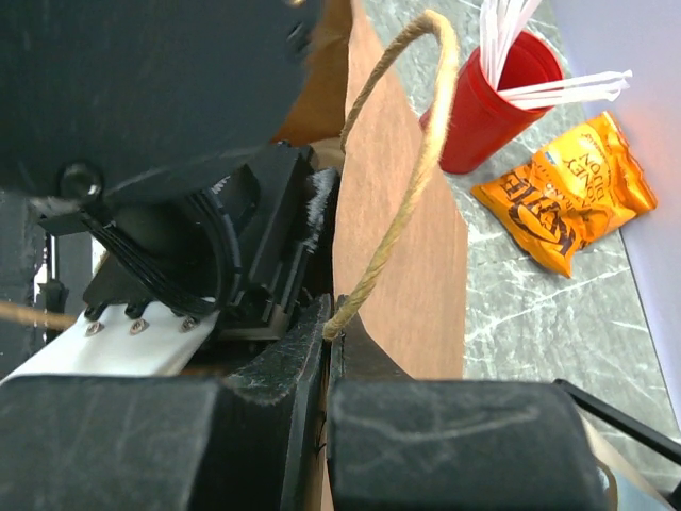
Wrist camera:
**depth check: the spot at 95,252 vs the spot at 513,421, which is farther
1: the spot at 95,252
2: the spot at 513,421**
1

